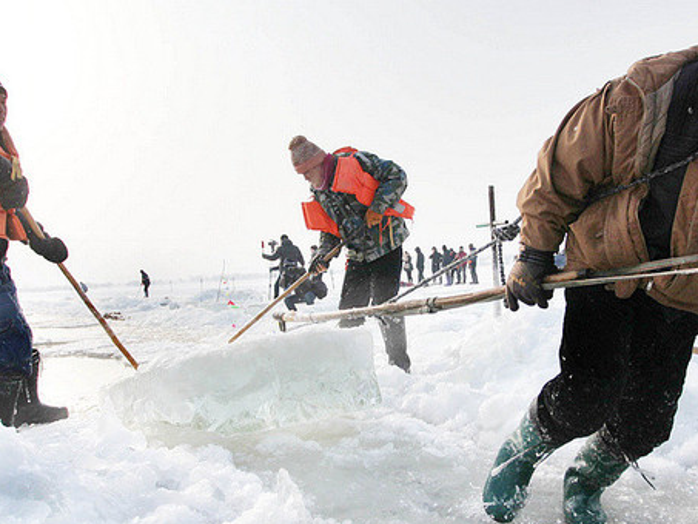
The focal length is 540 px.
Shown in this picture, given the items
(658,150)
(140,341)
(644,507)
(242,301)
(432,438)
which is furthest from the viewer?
(242,301)

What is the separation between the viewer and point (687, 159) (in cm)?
155

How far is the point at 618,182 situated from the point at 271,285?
57.5 feet

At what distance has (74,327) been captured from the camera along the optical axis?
1325 centimetres

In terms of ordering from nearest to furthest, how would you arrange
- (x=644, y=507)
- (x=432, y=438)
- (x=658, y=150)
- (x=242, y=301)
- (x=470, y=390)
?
(x=658, y=150) → (x=644, y=507) → (x=432, y=438) → (x=470, y=390) → (x=242, y=301)

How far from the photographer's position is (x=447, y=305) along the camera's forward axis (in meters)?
2.33

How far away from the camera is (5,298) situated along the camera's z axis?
3.13 meters

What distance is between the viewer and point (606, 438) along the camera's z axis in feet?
6.09

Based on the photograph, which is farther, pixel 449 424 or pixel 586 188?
pixel 449 424

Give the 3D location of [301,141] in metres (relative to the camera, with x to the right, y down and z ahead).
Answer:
(-0.35, -0.92, 4.40)

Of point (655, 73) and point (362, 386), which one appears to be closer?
point (655, 73)

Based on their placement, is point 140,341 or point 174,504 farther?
point 140,341

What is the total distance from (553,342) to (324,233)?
2.22 meters

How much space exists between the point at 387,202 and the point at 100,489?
306 cm

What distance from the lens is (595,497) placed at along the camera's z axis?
1.88 metres

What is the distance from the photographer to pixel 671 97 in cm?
156

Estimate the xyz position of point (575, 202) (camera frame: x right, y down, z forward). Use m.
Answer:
(0.77, -0.20, 1.79)

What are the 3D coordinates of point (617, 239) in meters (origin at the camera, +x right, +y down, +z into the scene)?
(0.85, -0.07, 1.66)

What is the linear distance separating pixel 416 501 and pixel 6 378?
2364 millimetres

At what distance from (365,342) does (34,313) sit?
907 inches

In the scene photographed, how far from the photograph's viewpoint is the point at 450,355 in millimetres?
4681

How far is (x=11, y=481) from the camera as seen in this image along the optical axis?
161cm

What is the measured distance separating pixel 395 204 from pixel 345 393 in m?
1.84
